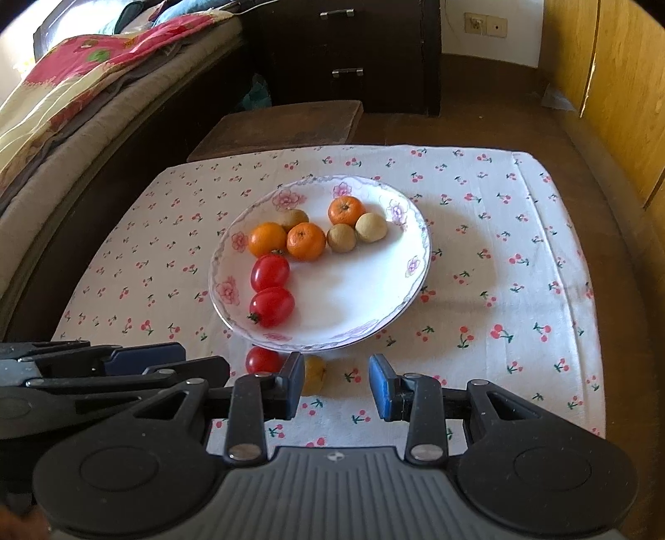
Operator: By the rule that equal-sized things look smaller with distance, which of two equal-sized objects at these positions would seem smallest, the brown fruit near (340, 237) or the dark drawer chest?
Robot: the dark drawer chest
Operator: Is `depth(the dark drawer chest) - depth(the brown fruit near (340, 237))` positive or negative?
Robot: positive
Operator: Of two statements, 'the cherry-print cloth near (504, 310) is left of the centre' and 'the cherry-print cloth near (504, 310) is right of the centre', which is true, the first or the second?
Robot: the second
